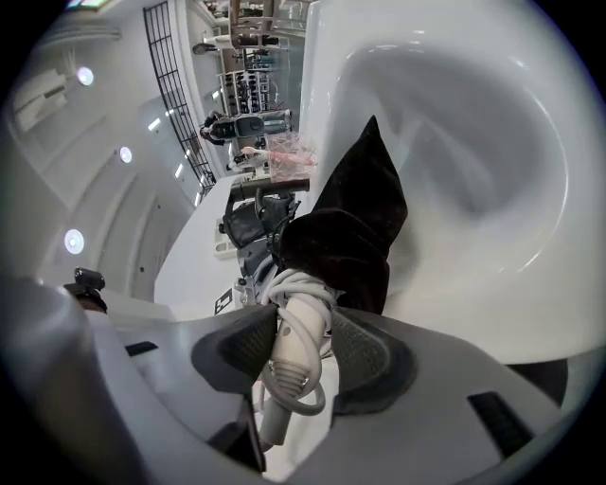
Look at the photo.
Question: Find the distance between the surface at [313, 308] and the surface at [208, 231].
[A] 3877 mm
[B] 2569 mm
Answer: A

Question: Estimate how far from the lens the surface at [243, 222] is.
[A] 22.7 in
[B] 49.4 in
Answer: B

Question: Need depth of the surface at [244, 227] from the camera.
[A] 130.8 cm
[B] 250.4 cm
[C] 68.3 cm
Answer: A

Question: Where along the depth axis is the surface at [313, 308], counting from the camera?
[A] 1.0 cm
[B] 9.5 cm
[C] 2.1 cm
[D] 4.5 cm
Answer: B

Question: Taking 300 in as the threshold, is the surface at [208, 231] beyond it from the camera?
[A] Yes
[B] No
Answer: B

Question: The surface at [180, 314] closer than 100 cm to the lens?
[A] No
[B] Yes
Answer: A

